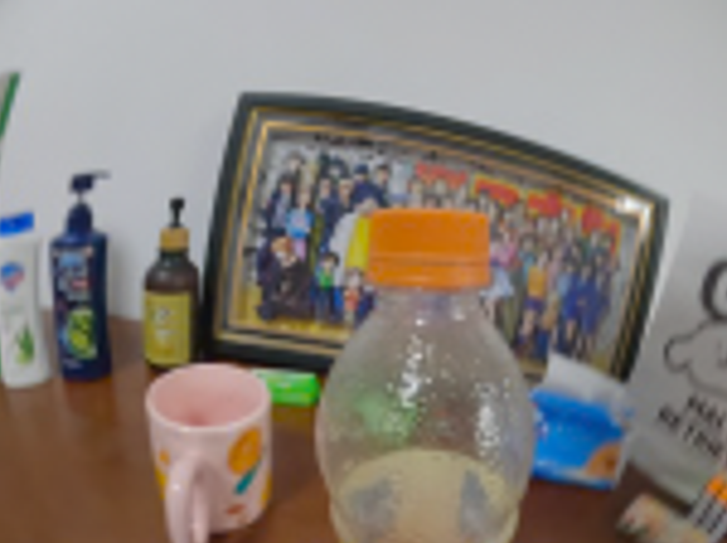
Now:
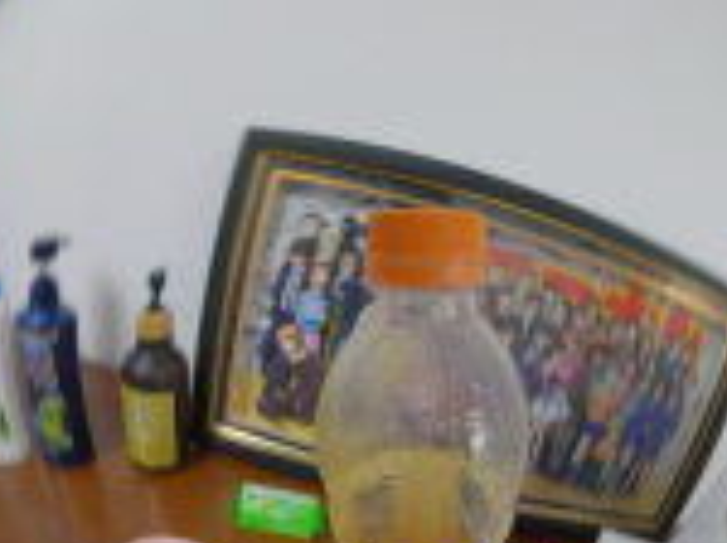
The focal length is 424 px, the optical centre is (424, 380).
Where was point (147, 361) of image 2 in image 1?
[168, 268]
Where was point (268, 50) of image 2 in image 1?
[250, 39]
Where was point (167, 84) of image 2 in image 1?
[163, 71]
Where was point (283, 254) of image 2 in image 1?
[273, 186]
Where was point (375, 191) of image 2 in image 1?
[343, 132]
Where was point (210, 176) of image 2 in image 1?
[206, 139]
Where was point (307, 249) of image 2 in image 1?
[292, 179]
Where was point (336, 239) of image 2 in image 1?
[315, 171]
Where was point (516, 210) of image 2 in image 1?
[450, 137]
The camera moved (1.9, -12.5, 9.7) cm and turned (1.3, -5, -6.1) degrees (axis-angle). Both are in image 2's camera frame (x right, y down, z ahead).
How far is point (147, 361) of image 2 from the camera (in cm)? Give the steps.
Match in image 1: (168, 268)
Lens distortion: too large to triangulate
Estimated depth ≈ 32.9 cm
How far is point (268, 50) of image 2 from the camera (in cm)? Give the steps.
Match in image 1: (250, 39)
Lens distortion: too large to triangulate
Estimated depth ≈ 35.3 cm
